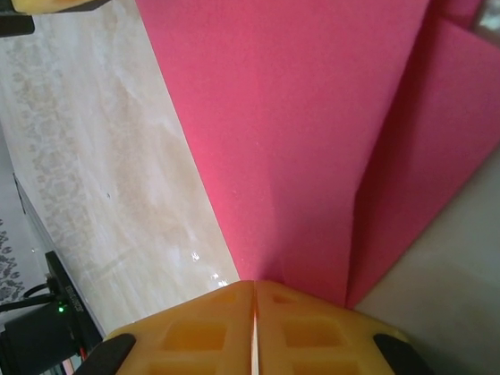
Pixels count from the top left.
Operator: Along the gripper frame's vertical axis, how far is the paper at (x=309, y=106) from where the gripper points in cm? No need to be exact.
Robot: up: 5cm
Operator: What's the range from the camera to the paper at (x=309, y=106) in cm? No need to be exact.
Robot: 7cm
Operator: I need to line up with the paper at (x=309, y=106). How far sideways in cm? No need to be exact.
Robot: right: 1cm
